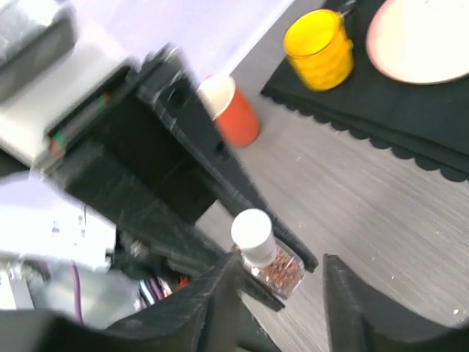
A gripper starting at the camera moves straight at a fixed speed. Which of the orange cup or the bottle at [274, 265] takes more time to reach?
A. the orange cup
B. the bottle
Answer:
A.
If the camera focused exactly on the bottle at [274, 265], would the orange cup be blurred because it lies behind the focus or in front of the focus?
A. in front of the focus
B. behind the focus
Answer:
B.
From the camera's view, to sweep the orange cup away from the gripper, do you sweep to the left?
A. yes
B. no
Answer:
A.
